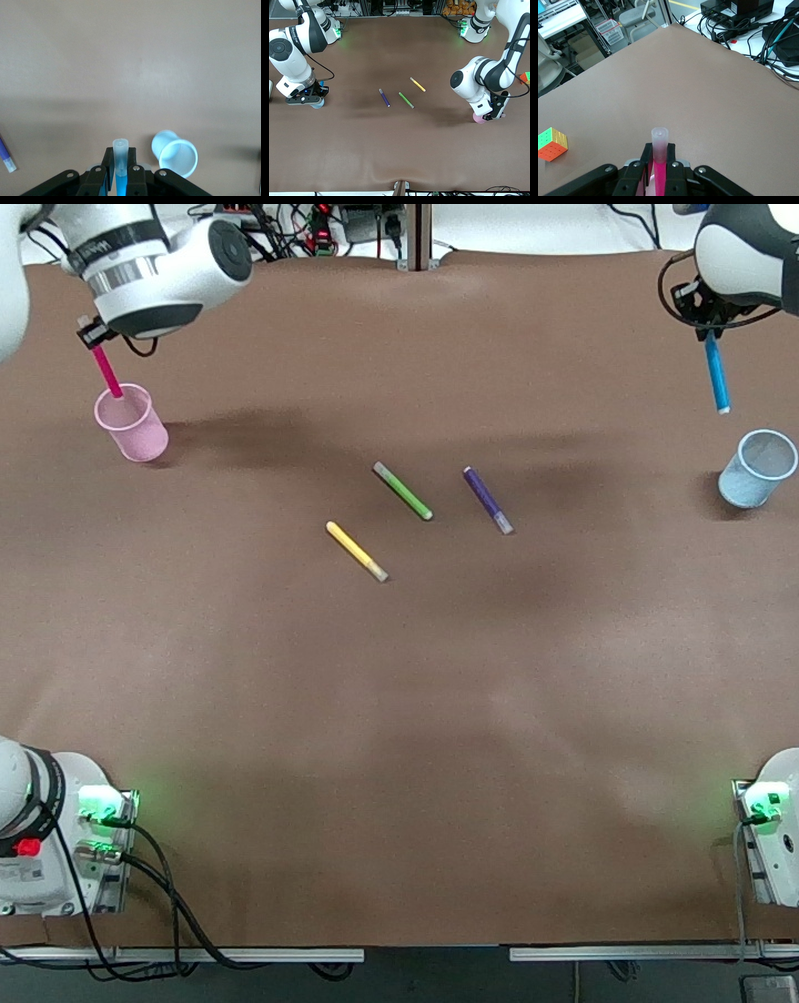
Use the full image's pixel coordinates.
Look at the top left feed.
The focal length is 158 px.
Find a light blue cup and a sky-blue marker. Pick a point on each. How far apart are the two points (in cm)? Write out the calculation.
Light blue cup: at (175, 154), depth: about 43.5 cm
Sky-blue marker: at (120, 150), depth: about 14.9 cm
Offset across the image: about 17.0 cm
Depth offset = 43.5 - 14.9 = 28.6 cm
Total distance = sqrt(offset across the image^2 + depth offset^2) = sqrt(17.0^2 + 28.6^2) = 33.3 cm
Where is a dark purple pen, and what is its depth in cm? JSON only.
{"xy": [6, 156], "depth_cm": 38.9}
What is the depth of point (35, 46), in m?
0.390
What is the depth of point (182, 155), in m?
0.410
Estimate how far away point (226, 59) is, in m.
0.448
